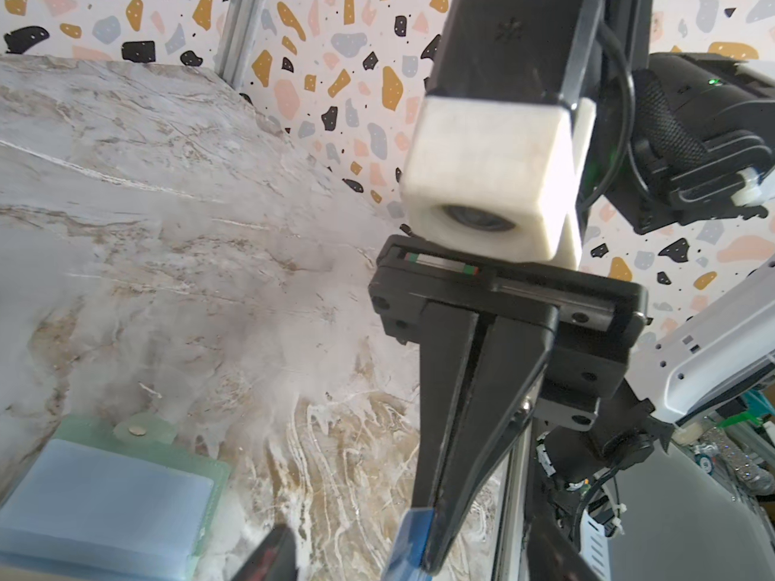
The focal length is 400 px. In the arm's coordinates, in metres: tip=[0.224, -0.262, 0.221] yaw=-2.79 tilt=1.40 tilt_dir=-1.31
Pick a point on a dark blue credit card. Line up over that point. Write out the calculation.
Dark blue credit card: at (406, 565)
Spot straight below the gripper: below the image
Gap right in the image ~ 0.015 m
Gap up in the image ~ 0.009 m
Image right, in the arm's axes = (cos(yaw), sin(yaw)) = (cos(-2.79), sin(-2.79)) = (-0.939, -0.344)
Image up, in the arm's axes = (-sin(yaw), cos(yaw)) = (0.344, -0.939)
Move = gap right * image right + gap up * image up = 0.015 * (-0.939, -0.344) + 0.009 * (0.344, -0.939) = (-0.011, -0.014) m
New position = tip + move = (0.224, -0.262) + (-0.011, -0.014) = (0.213, -0.276) m
Distance to move = sqrt((-0.011)**2 + (-0.014)**2) = 0.018 m
Lined up already (within 0.02 m)? 0.018 < 0.02, so yes
